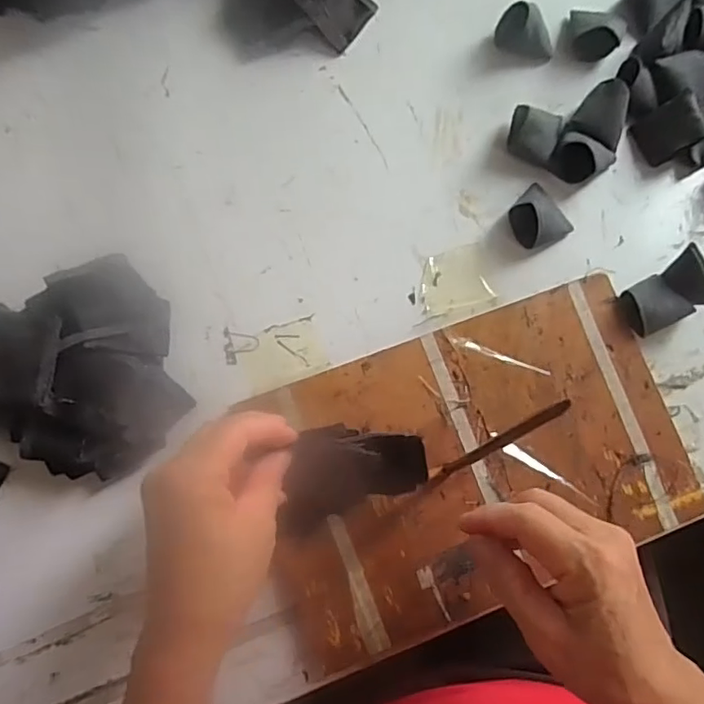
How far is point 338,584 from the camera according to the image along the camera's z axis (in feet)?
1.139

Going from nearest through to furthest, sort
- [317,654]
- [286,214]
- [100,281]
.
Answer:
[317,654] → [100,281] → [286,214]

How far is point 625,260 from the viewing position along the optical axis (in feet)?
1.345

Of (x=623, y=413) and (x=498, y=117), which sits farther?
(x=498, y=117)

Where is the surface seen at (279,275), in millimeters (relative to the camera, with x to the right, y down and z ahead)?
(-49, -51, 410)

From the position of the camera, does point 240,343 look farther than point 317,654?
Yes

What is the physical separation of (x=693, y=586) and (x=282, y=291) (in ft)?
3.428

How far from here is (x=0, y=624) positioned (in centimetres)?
35.4

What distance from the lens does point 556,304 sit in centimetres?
39.0

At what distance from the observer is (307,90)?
1.460ft

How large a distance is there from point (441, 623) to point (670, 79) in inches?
16.11

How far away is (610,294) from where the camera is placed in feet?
1.290

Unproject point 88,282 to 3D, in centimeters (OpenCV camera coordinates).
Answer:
(-15.9, -4.0, 37.1)

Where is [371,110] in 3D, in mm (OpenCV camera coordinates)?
(16, -174, 442)

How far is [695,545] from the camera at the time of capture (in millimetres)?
1008

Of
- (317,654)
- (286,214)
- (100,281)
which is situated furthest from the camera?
(286,214)

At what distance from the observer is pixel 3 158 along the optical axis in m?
0.434

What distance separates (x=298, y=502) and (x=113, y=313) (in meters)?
0.166

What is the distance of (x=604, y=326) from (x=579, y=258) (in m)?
0.053

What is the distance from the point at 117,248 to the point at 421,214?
8.33 inches

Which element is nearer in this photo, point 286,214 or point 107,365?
point 107,365

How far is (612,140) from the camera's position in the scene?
0.423 meters

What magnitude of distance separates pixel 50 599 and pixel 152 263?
0.226m
